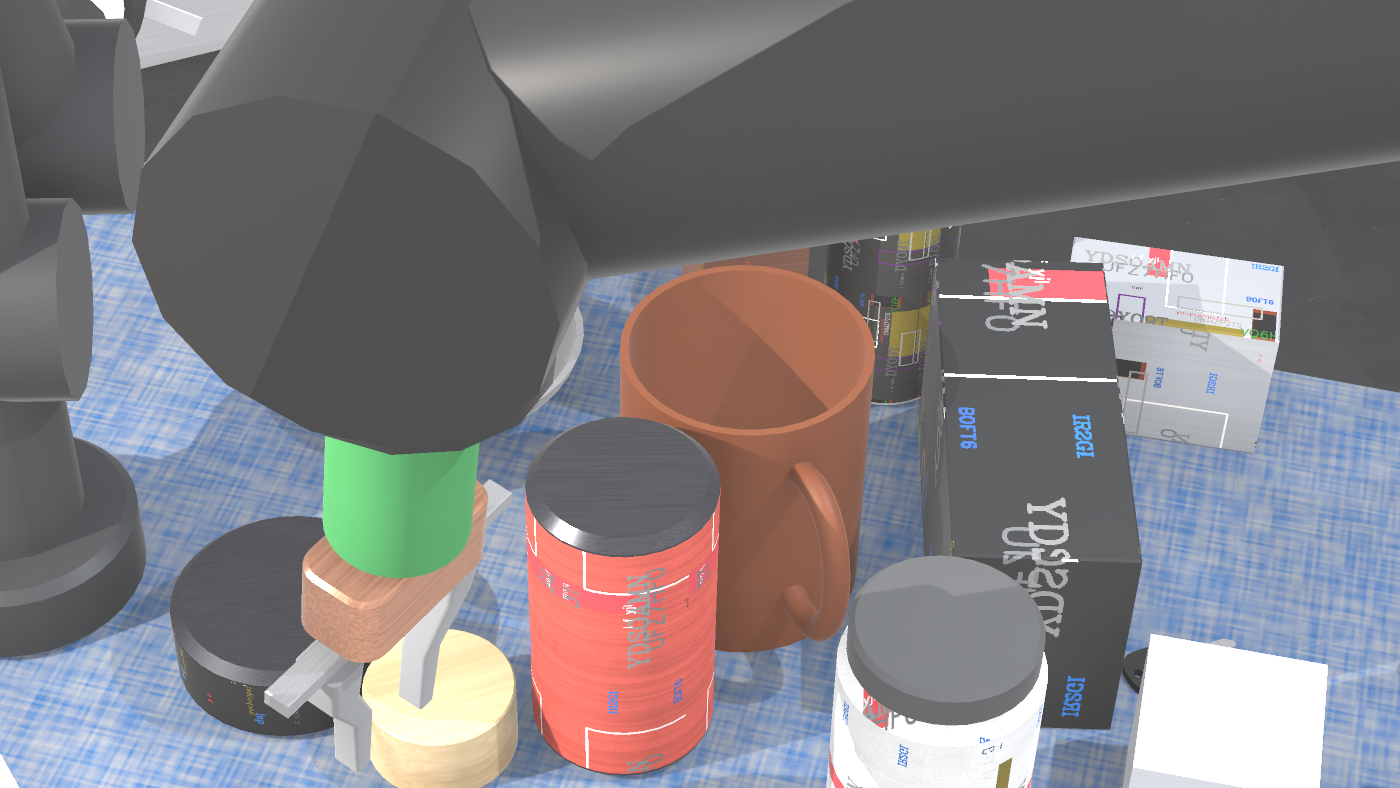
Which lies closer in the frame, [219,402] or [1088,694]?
[1088,694]

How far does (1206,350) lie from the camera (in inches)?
41.53

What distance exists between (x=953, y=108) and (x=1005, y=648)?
33.0cm

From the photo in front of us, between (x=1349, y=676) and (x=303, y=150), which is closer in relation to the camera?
(x=303, y=150)

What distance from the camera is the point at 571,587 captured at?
893 millimetres

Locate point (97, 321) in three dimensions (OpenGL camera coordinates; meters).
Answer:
(-0.256, 0.031, -1.133)

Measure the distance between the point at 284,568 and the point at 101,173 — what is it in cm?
15.8

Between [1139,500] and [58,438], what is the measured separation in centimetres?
42.1

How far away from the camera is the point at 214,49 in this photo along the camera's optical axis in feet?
9.124

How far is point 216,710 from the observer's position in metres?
0.965

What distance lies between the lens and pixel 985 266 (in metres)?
1.030

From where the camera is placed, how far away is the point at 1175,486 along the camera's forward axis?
1072 millimetres

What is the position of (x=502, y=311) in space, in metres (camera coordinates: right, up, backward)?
(-0.044, 0.018, -0.587)

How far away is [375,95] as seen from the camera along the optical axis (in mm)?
563

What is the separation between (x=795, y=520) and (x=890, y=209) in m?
0.400

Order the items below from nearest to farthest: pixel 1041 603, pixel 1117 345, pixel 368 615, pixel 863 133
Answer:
pixel 863 133
pixel 368 615
pixel 1041 603
pixel 1117 345

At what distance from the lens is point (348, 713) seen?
0.760 meters
